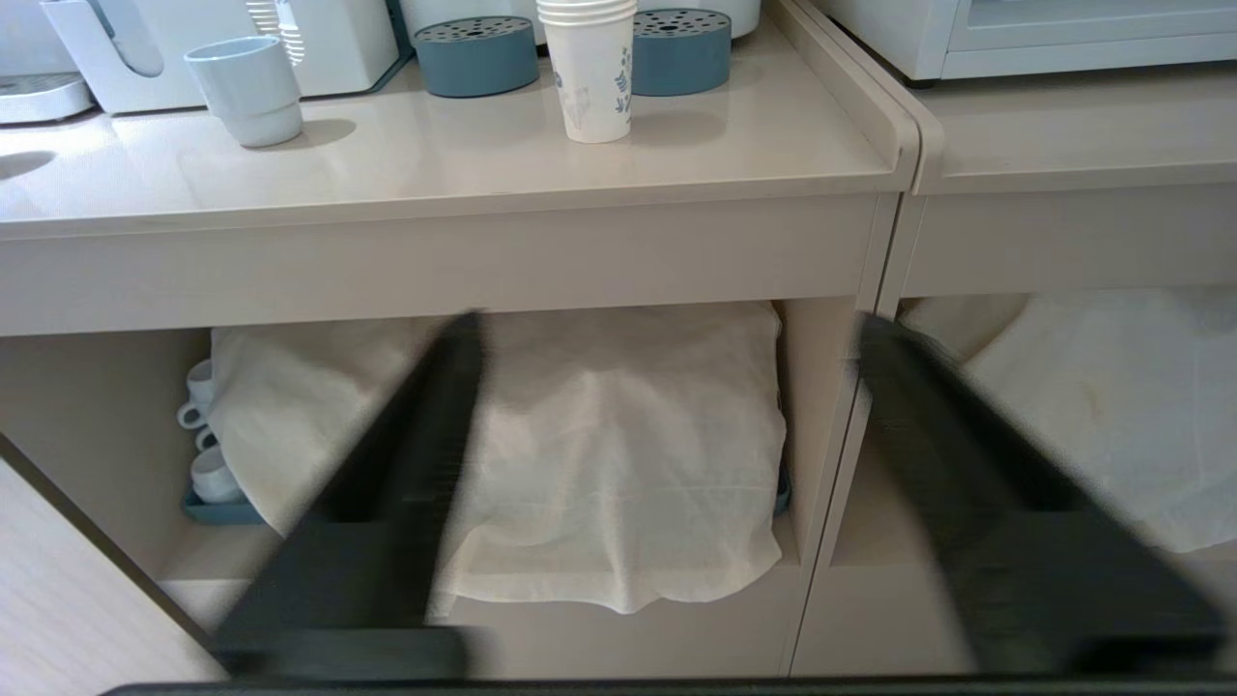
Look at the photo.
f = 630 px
More than 5 inches wide: is that true of the cup near (238,66)? (yes/no)
No

Depth comparison between the white cloth near (620,489) and the cup near (238,66): which is farther? Tell me briefly.
The white cloth is farther.

